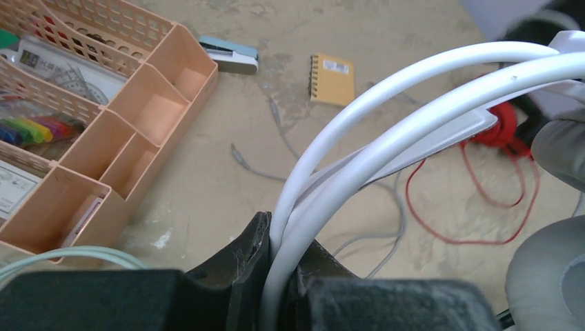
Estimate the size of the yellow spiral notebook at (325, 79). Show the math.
Physical size: about 8.4 cm
Opposite edges: (309, 78), (353, 81)
Apparent size = sqrt((353 - 309)^2 + (81 - 78)^2) = 44 px
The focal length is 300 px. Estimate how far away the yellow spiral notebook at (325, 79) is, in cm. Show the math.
Depth = focal length * physical size / apparent size = 300 * 8.4 / 44 = 57.3 cm
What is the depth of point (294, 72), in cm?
53.9
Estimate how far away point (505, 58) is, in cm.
9.7
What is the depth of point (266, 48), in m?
0.548
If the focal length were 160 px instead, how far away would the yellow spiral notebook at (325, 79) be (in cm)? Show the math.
Depth = focal length * physical size / apparent size = 160 * 8.4 / 44 = 30.5 cm
